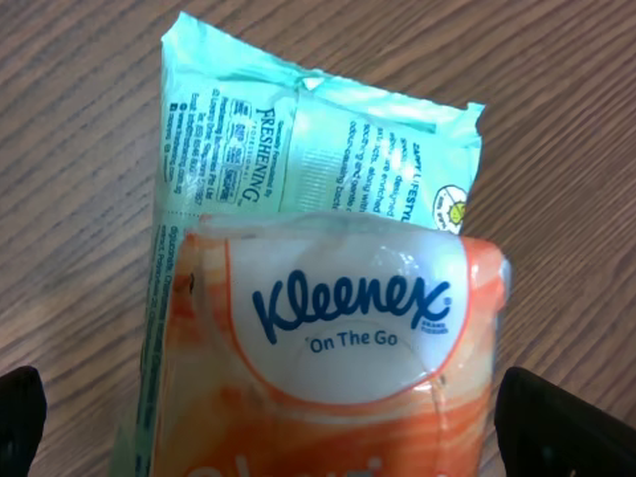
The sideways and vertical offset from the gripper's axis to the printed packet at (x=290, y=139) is 1 cm right and 5 cm up.
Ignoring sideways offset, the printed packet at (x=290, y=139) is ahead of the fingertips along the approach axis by 2 cm.
